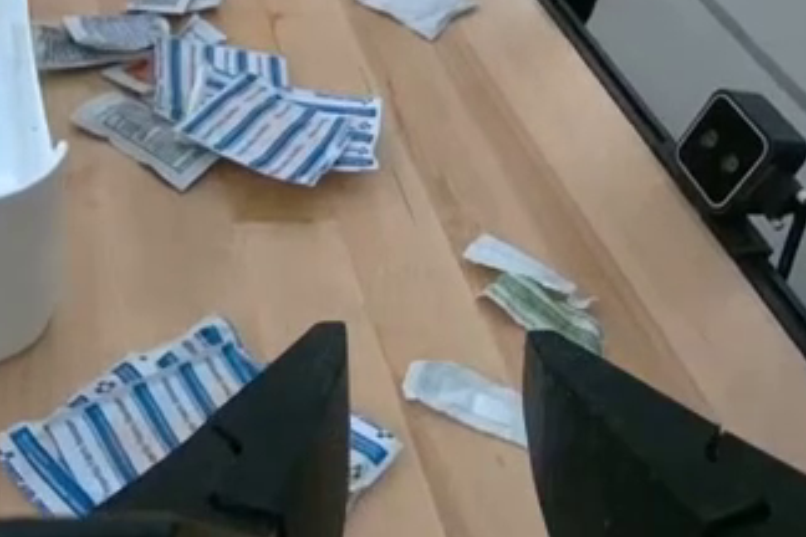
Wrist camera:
Operator: wrist view, how much up or down to line the jaws with the blue-striped packet at column 143, row 418?
1) 8.8 centimeters up 2) 8.8 centimeters down
Robot: 2) 8.8 centimeters down
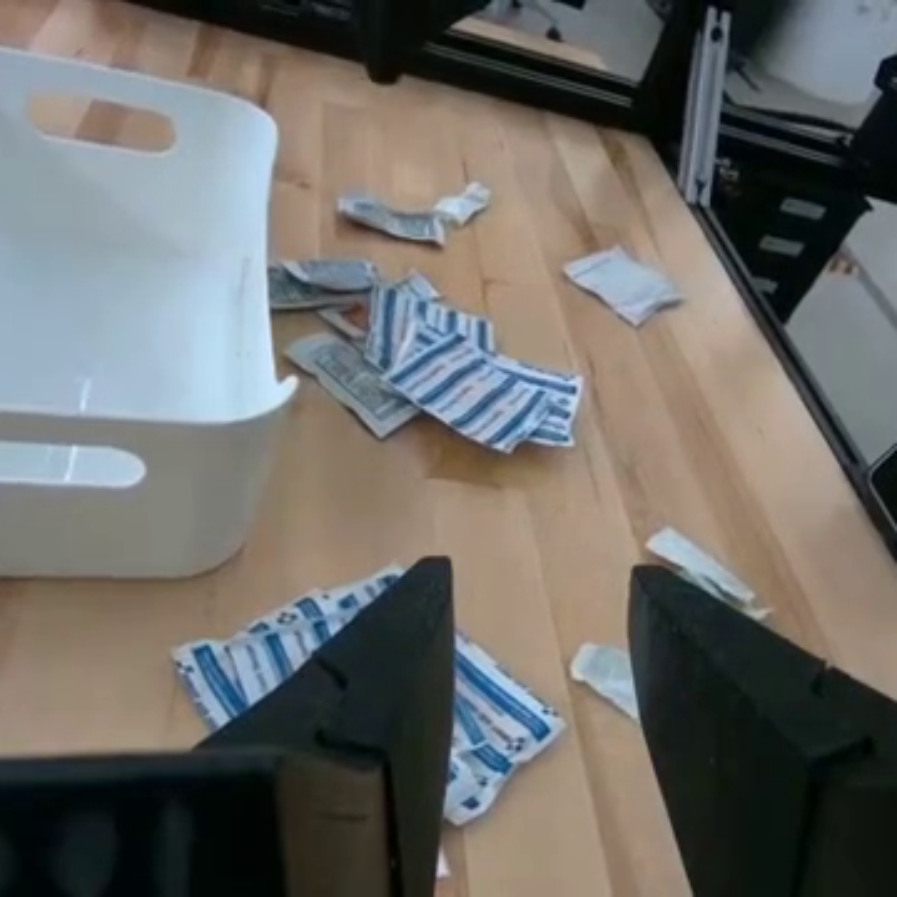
Operator: wrist view, how much up or down to line the jaws with the striped packet at column 487, row 721?
1) 11.2 centimeters down 2) 11.2 centimeters up
Robot: 1) 11.2 centimeters down
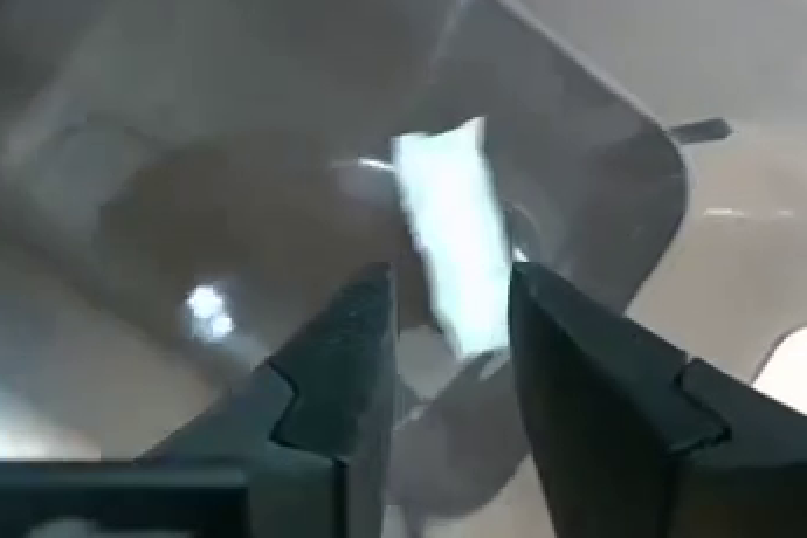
Operator: wrist view, how much up or down to line the jaws with the grey bin at column 775, row 61?
Robot: 1.1 centimeters up
